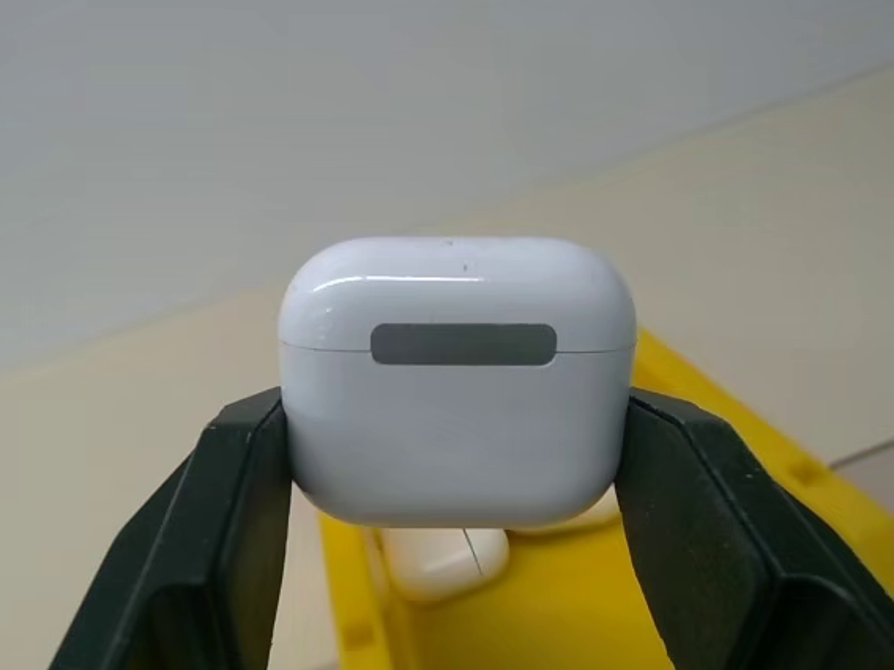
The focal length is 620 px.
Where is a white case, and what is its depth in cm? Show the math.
Pixel: (458, 369)
Endpoints: (281, 382), (628, 382)
Size in pixels = 628 - 281 = 347 px
Actual size ≈ 4.8 cm
Distance = focal length · actual size / size in pixels = 620 · 4.8 / 347 = 8.6 cm
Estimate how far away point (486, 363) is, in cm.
8.2
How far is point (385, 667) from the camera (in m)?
0.132
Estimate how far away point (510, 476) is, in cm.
8.6
